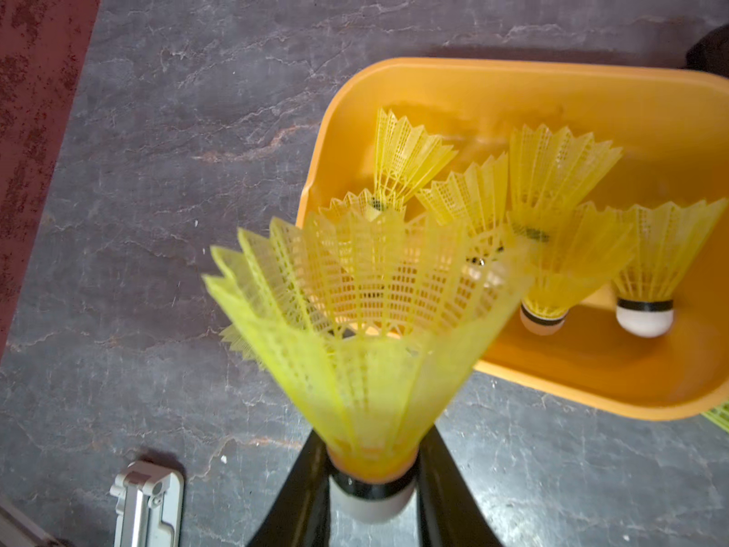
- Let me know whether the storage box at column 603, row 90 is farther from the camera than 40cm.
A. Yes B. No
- B.
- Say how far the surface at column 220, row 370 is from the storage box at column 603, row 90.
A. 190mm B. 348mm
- B.
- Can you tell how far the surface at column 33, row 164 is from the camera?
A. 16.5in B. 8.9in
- A.
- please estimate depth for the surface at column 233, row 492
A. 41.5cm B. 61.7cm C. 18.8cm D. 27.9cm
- D.
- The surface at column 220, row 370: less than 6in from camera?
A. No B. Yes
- A.
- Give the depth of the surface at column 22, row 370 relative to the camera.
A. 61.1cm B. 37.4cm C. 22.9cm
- B.
